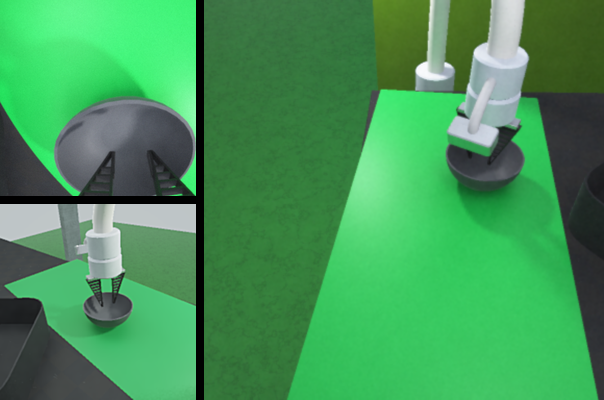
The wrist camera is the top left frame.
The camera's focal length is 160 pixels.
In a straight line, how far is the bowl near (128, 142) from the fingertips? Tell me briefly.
44 mm in a straight line.

